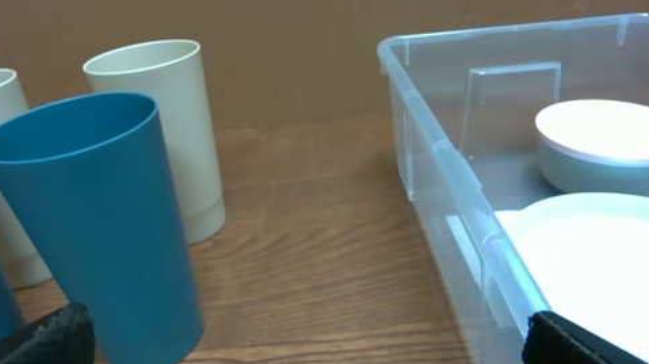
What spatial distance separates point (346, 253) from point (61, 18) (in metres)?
0.451

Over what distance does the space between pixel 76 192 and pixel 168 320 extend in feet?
0.350

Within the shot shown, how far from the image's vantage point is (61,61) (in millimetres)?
546

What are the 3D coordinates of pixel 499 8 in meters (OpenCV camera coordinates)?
(0.224, -0.223, 0.563)

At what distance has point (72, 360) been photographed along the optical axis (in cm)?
8.6

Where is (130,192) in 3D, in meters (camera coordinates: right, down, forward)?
(-0.099, 0.005, 0.221)

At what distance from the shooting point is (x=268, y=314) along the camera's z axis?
0.320 m

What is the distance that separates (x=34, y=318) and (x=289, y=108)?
0.385 metres

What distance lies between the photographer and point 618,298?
28.7 cm

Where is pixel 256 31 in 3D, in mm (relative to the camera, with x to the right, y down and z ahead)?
(-86, -190, 550)

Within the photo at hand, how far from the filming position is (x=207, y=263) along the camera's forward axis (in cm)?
37.3

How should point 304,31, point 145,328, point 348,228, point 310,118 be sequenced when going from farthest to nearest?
point 310,118 → point 304,31 → point 348,228 → point 145,328

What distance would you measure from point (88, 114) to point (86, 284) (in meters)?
0.105

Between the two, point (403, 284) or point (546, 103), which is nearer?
point (403, 284)

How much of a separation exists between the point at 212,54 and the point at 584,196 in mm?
445

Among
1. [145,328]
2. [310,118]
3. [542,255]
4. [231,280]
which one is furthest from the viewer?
[310,118]

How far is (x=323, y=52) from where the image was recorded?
57.1cm

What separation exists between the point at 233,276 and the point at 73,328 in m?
0.276

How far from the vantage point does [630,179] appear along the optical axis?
1.142 ft

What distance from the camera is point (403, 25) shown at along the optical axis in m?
0.561

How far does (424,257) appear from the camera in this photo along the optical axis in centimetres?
35.7

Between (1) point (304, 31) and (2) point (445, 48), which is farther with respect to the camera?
(1) point (304, 31)

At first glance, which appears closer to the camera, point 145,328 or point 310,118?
point 145,328
